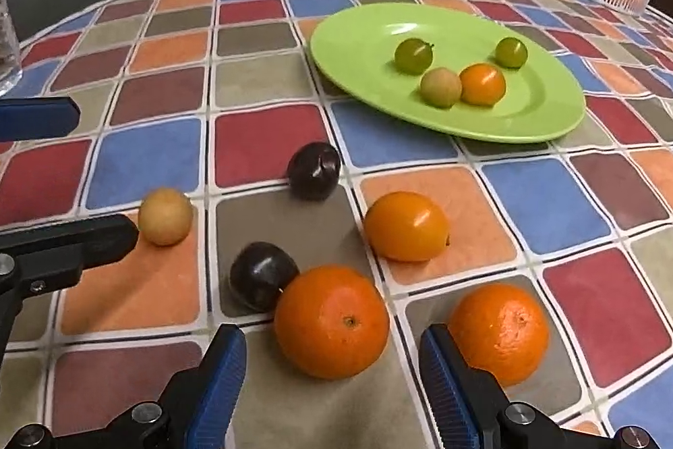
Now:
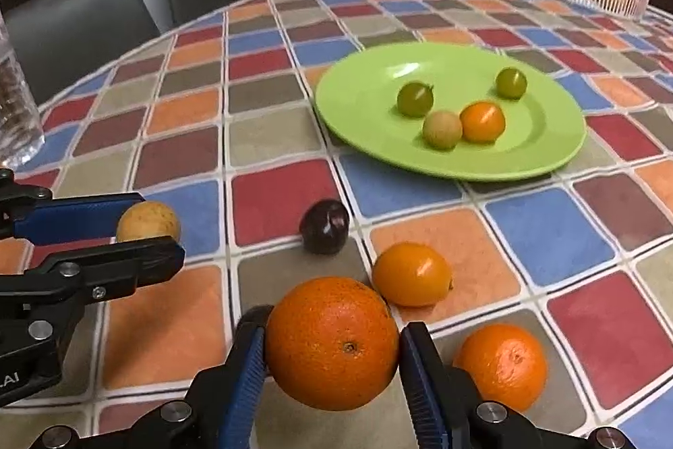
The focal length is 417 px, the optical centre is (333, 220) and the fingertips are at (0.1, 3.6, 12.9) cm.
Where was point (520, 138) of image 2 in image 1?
[518, 106]
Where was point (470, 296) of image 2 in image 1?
[464, 256]
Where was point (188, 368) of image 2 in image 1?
[157, 313]
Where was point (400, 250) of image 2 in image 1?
[395, 200]
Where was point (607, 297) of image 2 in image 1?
[602, 272]
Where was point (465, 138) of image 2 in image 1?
[463, 98]
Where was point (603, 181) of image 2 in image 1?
[599, 159]
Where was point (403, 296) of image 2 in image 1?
[396, 249]
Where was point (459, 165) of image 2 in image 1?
[457, 122]
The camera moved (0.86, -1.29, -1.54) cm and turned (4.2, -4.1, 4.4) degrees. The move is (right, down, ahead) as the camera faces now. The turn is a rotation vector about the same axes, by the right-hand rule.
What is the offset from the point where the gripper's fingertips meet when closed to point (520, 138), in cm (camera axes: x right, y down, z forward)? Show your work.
Same point in image 1: (518, 106)
Lens distortion: large, but it mostly cancels out here
With the camera's turn undone = (518, 106) rotated by (-4.2, 4.1, -4.4) degrees = (543, 120)
Parallax in x = 543 - 520 = 23 px
Pixels from centre = 543 - 333 = 210 px
Depth = (focal length * move right - pixels from centre * move ahead) / parallax = (417 * 0.86 - 210 * (-1.54)) / 23 = (358.62 - (-323.4)) / 23 = 682.02 / 23 = 29.7 cm
Right of the camera ≈ 14.6 cm
Down from the camera ≈ -6.4 cm
Offset = (right, down, depth) - fingertips = (14.6, -6.4, 29.7) - (0.1, 3.6, 12.9) = (14.5, -10.0, 16.8) cm
Would closing now pinch that exact spot? no
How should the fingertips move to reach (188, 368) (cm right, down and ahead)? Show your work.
Same point in image 1: (157, 313)
Lens distortion: too large to triangulate
Estimated depth ≈ 18.1 cm
Right of the camera ≈ -6.9 cm
Down from the camera ≈ 7.0 cm
Offset = (right, down, depth) - fingertips = (-6.9, 7.0, 18.1) - (0.1, 3.6, 12.9) = (-7.0, 3.4, 5.2) cm
Would closing now pinch that exact spot? no
